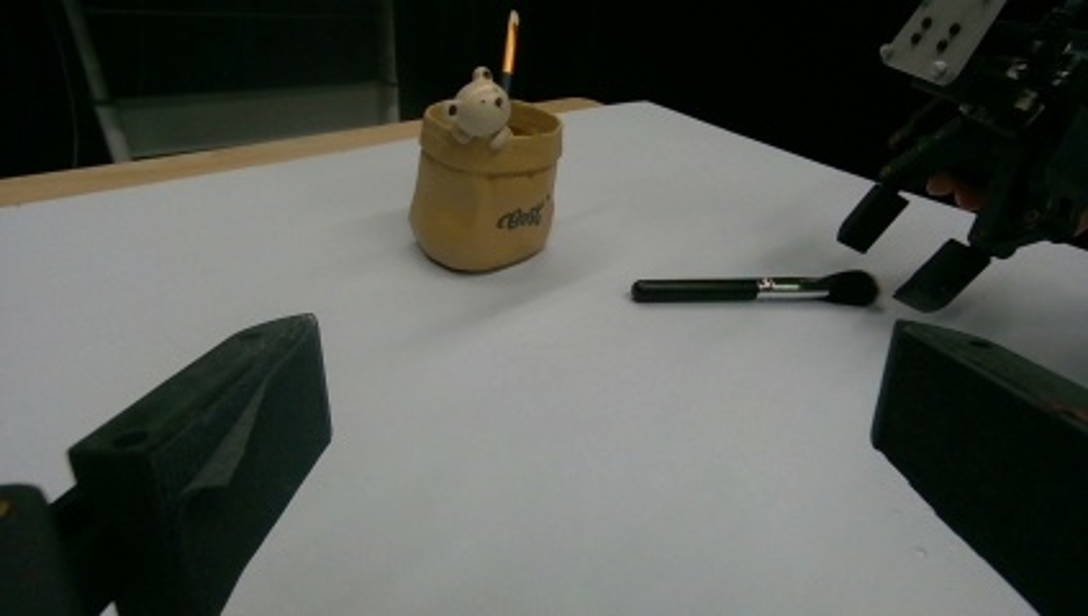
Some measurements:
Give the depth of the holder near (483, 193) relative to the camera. The depth is 11.3 inches.
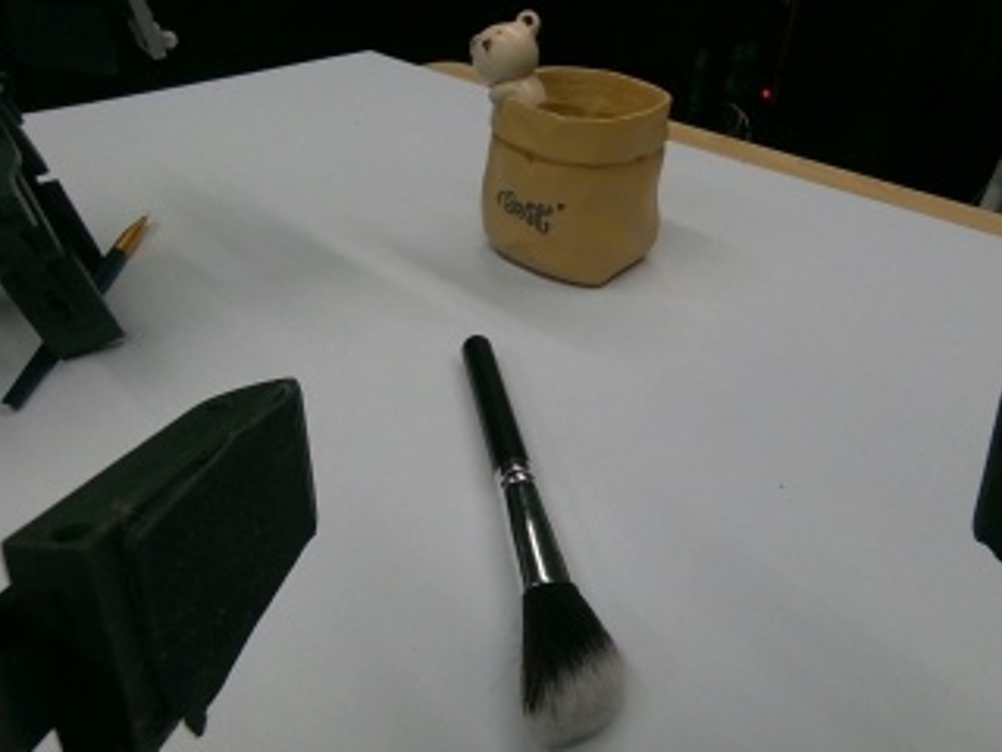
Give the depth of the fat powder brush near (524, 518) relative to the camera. The depth is 7.4 inches.
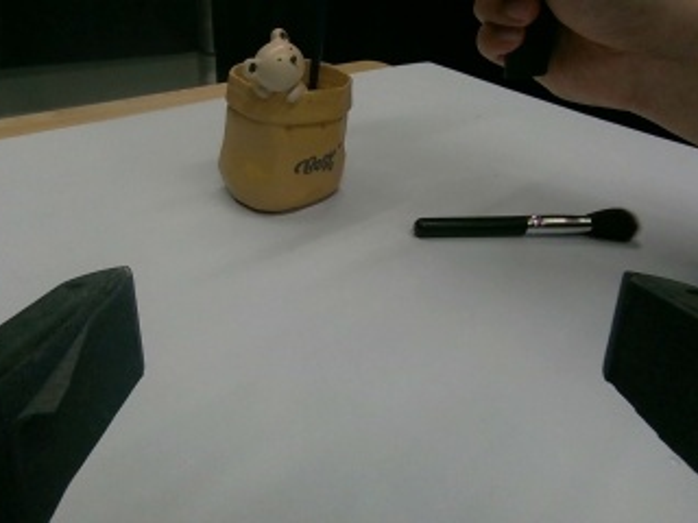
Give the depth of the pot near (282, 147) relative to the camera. The depth is 10.9 inches.
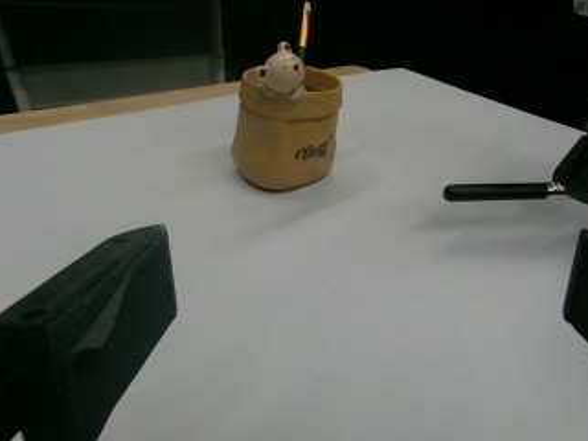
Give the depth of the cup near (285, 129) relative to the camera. The depth is 11.1 inches.
